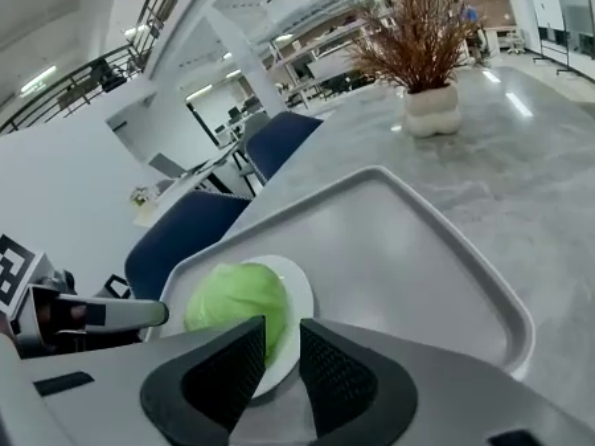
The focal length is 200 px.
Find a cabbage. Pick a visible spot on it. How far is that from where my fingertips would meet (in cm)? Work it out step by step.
Where the fingertips would meet: pixel (267, 320), depth ≈ 10.7 cm
Cabbage: pixel (237, 293), depth ≈ 14.9 cm
Ahead = object depth - fingertip depth = 14.9 - 10.7 = 4.2 cm
Right of the fingertips ≈ -2.6 cm
Down from the fingertips ≈ -0.1 cm
Straight-line distance = sqrt(ahead^2 + right^2 + down^2) = sqrt(4.2^2 + (-2.6)^2 + (-0.1)^2) = 4.9 cm
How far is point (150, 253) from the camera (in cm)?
40.9
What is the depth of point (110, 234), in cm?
213.1
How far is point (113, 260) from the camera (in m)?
2.153
